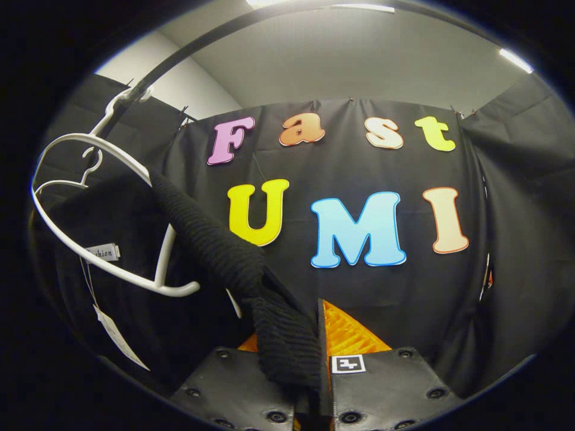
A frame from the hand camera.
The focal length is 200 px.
the camera and pixel (418, 119) more than 0.34 m apart? Yes or no? -> yes
What's the camera's distance to pixel (198, 181)? Roughly is fine. -> 0.88 m
Which one's further back, pixel (303, 161) or pixel (186, 133)? -> pixel (186, 133)
